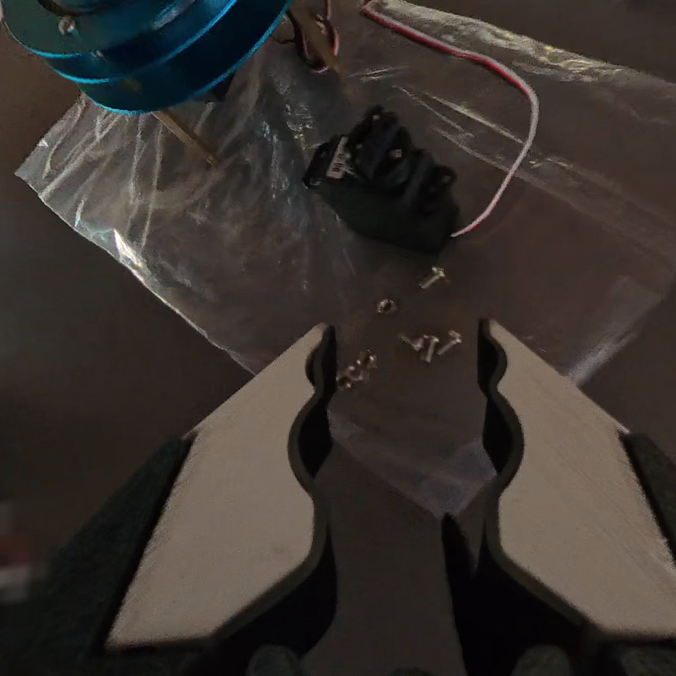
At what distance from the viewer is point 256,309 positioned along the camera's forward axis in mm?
229

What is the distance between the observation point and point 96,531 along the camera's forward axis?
0.259 ft

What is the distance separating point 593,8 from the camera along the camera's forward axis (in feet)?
0.658

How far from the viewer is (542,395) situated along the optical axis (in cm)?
9.8

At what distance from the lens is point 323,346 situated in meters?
0.123

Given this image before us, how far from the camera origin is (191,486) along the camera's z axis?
85 millimetres

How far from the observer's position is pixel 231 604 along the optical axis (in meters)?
0.065

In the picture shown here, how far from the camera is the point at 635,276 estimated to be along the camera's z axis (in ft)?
0.532

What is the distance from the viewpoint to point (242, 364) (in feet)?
0.730
